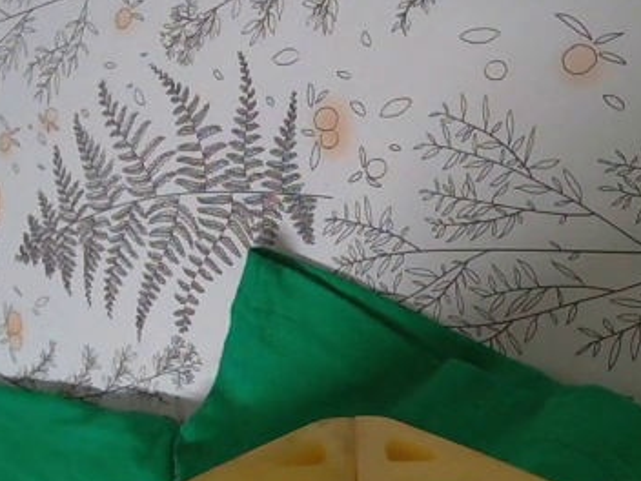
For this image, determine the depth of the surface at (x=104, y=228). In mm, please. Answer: Roughly 281 mm.
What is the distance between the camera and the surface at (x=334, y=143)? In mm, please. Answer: The depth is 220 mm.
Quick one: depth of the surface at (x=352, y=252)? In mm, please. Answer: 217 mm.
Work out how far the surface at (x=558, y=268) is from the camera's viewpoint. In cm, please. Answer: The surface at (x=558, y=268) sits about 18.2 cm away.
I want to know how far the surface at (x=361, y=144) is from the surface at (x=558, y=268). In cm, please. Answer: Estimated: 6.9 cm.
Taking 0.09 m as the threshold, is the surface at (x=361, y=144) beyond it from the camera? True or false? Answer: true
